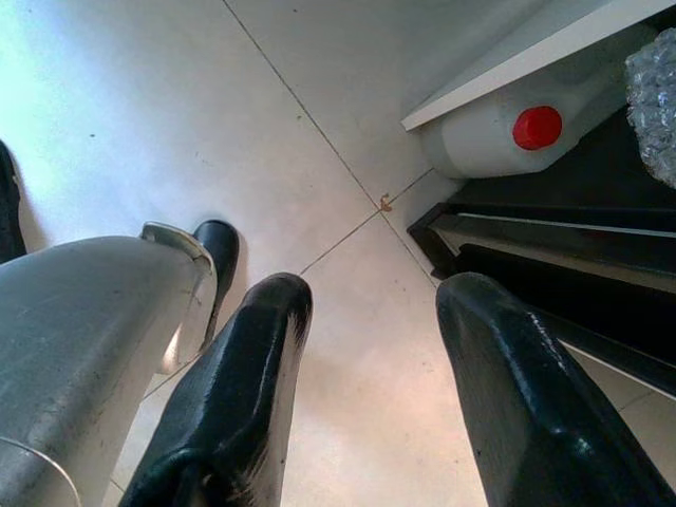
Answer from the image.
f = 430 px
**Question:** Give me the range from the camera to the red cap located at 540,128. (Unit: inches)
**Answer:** Somewhere near 17.0 inches.

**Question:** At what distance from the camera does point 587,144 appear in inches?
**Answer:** Point 587,144 sits about 17.9 inches away.

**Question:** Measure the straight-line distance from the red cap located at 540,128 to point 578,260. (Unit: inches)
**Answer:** Estimated: 6.4 inches.

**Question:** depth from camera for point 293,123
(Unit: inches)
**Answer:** 24.2 inches from the camera.

